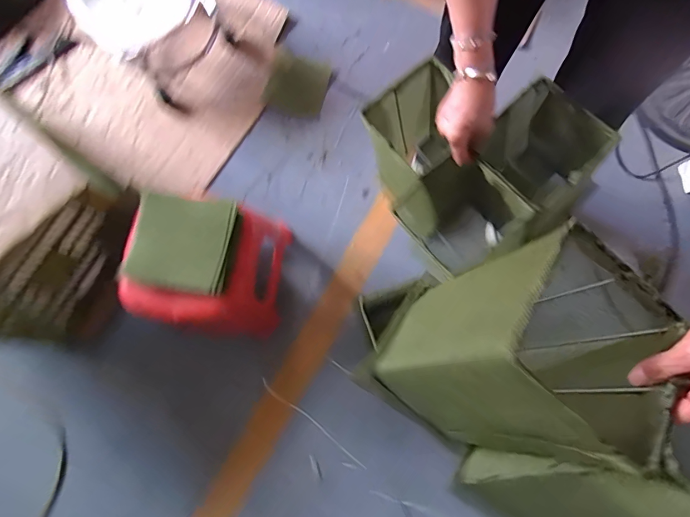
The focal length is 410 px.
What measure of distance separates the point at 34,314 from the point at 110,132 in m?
0.539

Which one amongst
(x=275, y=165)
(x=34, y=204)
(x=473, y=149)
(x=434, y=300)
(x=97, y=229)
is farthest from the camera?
(x=275, y=165)

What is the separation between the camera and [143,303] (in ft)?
2.703

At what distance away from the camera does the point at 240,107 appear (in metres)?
1.200

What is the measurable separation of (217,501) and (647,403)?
3.464ft

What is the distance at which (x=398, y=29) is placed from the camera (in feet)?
3.918

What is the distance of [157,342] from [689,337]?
1156 mm

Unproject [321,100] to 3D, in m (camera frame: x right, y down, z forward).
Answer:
(-0.066, -0.463, 1.206)

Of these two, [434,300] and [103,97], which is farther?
[103,97]

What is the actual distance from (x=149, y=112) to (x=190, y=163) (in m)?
0.197

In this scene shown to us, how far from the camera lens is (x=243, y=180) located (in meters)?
1.161

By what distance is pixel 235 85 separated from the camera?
121.9 cm

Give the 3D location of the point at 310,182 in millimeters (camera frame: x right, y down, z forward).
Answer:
(-94, -216, 1160)

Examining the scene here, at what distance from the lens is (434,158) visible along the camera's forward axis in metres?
0.816

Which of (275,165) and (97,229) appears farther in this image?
(275,165)

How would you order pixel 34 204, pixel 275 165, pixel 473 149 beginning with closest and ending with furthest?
pixel 473 149, pixel 34 204, pixel 275 165

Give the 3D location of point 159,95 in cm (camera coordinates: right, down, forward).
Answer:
(-51.4, -45.7, 118.5)

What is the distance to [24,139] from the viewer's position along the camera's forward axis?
2.816 ft

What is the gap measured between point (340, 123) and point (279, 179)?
0.242 metres

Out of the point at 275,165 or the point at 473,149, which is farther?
the point at 275,165

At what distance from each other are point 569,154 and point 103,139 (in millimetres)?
1204

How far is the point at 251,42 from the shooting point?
4.054 ft

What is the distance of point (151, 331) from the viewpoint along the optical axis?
114.2 centimetres
